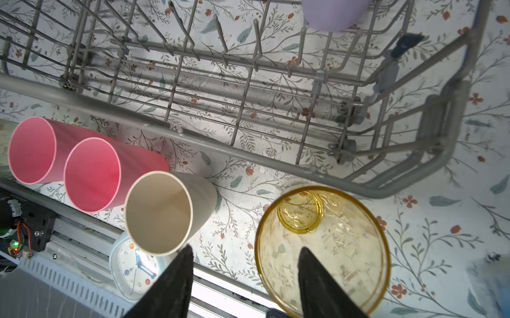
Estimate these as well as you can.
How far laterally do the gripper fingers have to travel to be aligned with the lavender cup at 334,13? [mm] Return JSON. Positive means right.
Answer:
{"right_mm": 97}
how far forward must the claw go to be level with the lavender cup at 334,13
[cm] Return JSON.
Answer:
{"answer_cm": 17.0}
